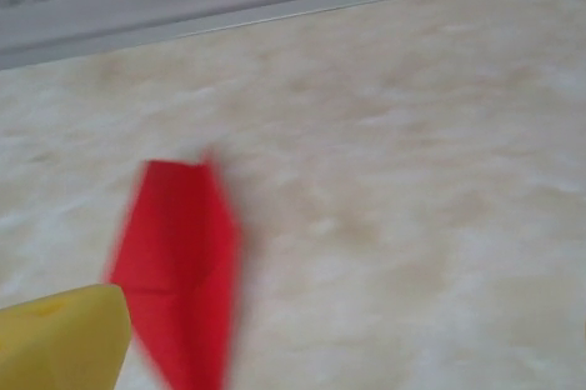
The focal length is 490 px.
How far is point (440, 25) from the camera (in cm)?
44.6
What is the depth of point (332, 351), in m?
0.313
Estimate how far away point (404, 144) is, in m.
0.385
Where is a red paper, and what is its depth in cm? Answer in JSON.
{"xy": [176, 261], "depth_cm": 33.3}
